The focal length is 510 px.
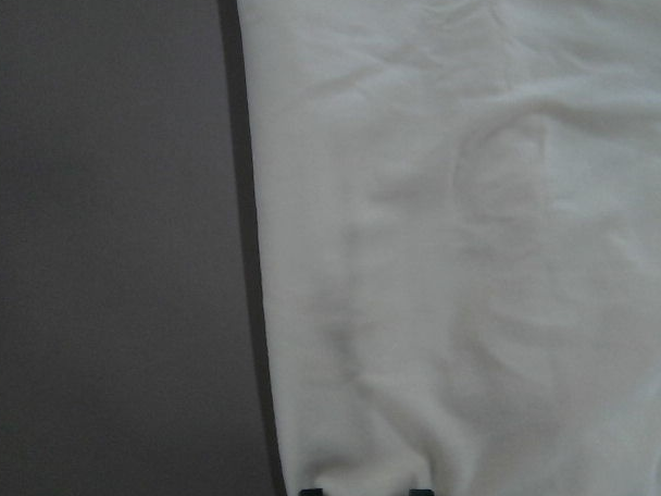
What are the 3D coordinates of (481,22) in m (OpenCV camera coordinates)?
(0.056, -0.084, 0.188)

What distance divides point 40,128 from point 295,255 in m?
0.092

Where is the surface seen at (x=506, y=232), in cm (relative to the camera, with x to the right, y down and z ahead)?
(6.3, -0.6, 18.2)

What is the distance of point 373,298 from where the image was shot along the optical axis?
0.560 feet

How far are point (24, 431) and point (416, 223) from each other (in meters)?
0.138

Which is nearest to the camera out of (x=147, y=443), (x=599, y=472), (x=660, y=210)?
(x=147, y=443)

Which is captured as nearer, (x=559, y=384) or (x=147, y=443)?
(x=147, y=443)

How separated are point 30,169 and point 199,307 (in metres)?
0.069

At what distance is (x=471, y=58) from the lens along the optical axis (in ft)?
0.614

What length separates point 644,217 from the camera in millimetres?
192

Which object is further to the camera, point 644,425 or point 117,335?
point 644,425

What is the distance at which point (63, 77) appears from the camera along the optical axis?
169 millimetres

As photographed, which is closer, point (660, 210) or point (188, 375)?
point (188, 375)

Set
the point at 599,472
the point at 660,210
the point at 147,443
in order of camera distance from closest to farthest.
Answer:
the point at 147,443, the point at 599,472, the point at 660,210

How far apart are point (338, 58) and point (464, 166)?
0.060 meters

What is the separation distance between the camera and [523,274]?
0.181 metres

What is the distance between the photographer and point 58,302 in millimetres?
154

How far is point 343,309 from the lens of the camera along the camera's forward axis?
16.7cm

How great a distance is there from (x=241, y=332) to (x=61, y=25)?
0.122 metres

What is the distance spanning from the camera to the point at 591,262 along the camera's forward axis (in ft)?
0.610

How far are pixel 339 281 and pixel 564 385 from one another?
86mm

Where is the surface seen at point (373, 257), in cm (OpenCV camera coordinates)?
(1.5, 0.3, 17.4)

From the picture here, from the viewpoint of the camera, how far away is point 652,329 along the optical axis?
7.18 inches
